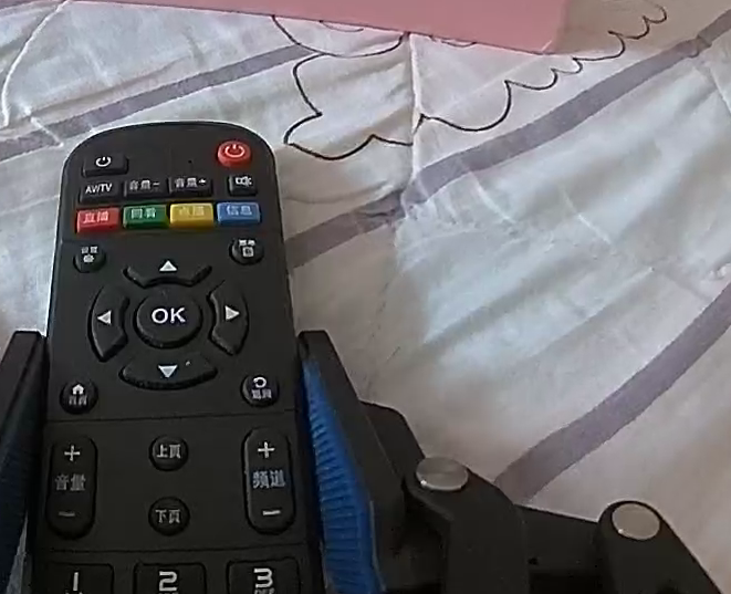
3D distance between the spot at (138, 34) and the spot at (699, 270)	15.9cm
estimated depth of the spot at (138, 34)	17.1cm
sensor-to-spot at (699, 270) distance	14.9cm
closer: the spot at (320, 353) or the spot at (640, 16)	the spot at (320, 353)
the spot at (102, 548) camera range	8.8cm
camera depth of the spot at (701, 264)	15.1cm
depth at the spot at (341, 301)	13.3cm
